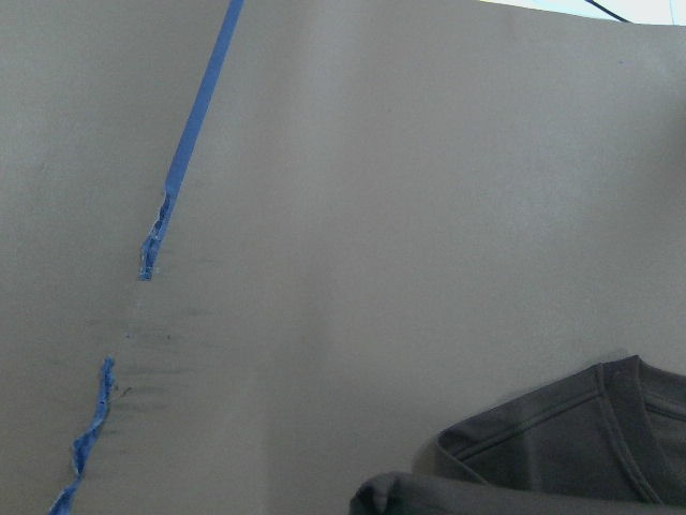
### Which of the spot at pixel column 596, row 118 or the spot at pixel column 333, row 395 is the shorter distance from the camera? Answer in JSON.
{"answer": "spot at pixel column 333, row 395"}

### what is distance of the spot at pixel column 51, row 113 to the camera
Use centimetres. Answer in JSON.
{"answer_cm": 31.7}

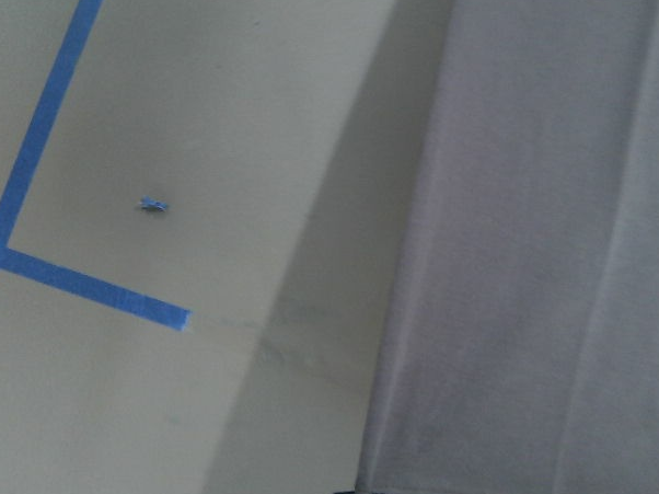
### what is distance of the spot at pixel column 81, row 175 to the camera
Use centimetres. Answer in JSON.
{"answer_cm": 23.1}

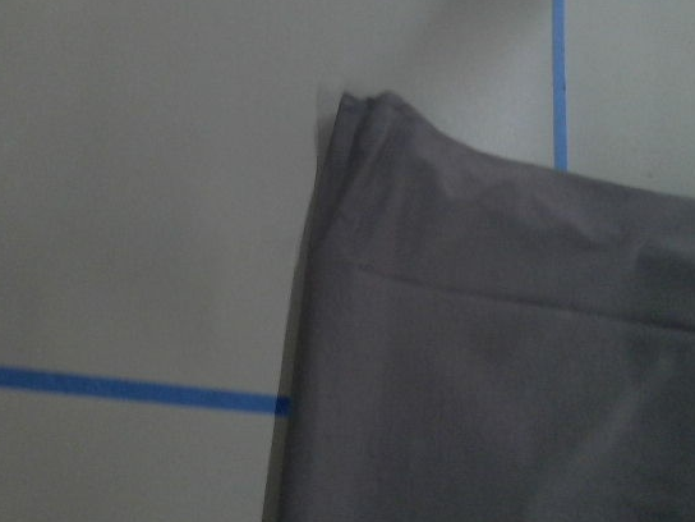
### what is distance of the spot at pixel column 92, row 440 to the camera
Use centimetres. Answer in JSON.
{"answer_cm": 27.3}

